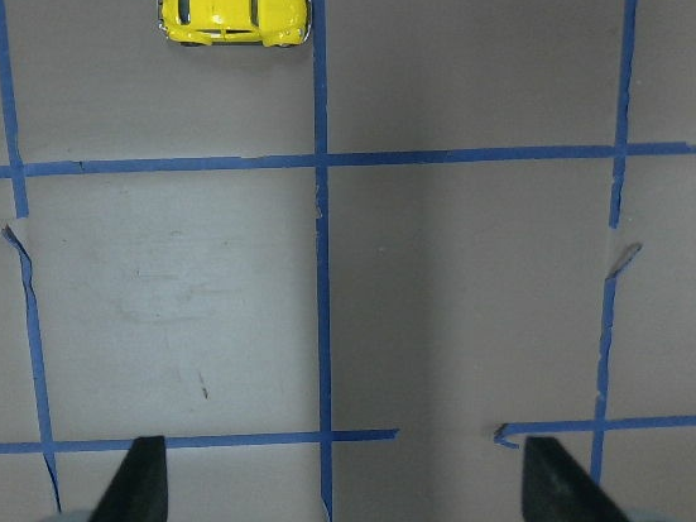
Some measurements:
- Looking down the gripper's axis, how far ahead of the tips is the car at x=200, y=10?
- roughly 28.0cm
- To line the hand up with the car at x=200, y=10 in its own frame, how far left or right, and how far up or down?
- left 8.2cm; up 19.1cm
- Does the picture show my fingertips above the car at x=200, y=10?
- no
